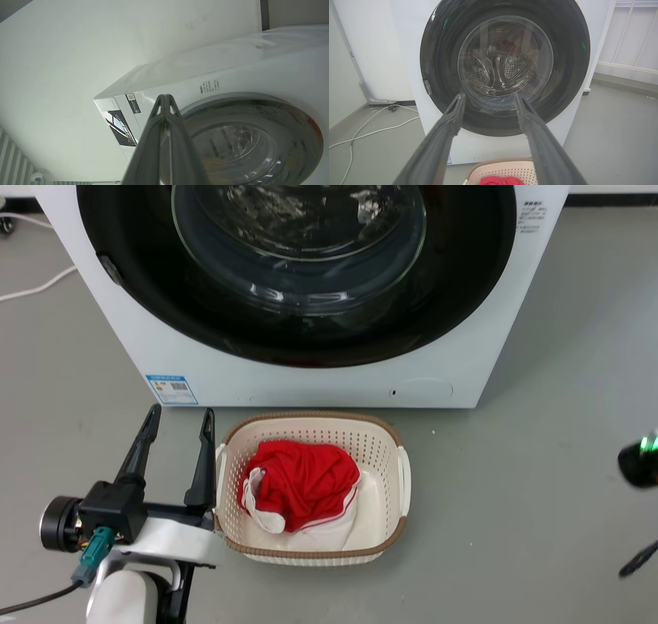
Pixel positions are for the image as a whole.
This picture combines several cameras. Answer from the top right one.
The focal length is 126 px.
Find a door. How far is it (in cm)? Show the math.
Location: (439, 64)
Edges: (421, 68), (587, 68)
Apparent span = 587 - 421 = 166 px
Actual span ≈ 48.7 cm
Depth = focal length · actual span / apparent span = 126 · 48.7 / 166 = 37.0 cm
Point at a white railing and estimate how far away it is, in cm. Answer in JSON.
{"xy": [629, 65], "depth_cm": 134.6}
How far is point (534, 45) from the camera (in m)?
0.399
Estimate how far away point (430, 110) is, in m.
0.434
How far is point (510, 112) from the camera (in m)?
0.463
